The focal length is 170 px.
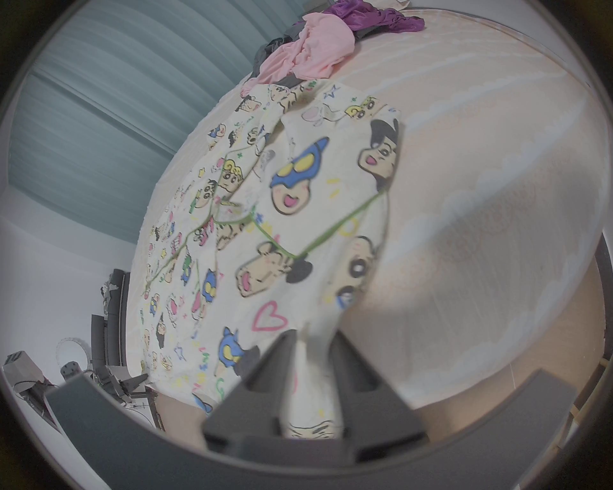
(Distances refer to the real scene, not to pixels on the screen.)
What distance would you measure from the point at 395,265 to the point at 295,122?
0.622 feet

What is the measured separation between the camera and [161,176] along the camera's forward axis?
0.991 m

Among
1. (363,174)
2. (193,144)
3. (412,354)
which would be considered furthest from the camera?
(193,144)

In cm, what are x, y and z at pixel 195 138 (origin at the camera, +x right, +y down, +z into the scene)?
(-53.2, -51.7, 62.0)

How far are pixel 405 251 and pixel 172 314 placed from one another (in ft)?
0.995

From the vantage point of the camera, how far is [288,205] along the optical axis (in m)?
0.110

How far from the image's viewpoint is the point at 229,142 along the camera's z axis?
27.0 centimetres

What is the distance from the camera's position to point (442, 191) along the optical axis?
0.258 ft

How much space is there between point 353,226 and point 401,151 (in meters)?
0.070

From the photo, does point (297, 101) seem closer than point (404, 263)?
No

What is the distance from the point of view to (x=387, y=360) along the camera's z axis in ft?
0.233

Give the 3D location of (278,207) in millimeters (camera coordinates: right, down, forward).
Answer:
(-19, -27, 113)

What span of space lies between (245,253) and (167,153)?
180.7 centimetres

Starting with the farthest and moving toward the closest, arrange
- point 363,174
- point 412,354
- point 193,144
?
point 193,144 → point 363,174 → point 412,354

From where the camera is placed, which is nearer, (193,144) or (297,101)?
(297,101)

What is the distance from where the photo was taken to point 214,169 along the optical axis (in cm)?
26.8

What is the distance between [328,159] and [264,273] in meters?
0.088

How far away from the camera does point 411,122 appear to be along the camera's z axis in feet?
0.329

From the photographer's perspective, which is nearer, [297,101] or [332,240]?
[332,240]

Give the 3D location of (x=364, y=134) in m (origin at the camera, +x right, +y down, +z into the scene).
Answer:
(0.039, -0.074, 0.093)

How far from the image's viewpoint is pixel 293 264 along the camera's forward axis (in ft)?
0.348

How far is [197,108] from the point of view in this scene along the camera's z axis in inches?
37.68

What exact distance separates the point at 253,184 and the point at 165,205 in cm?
51.9
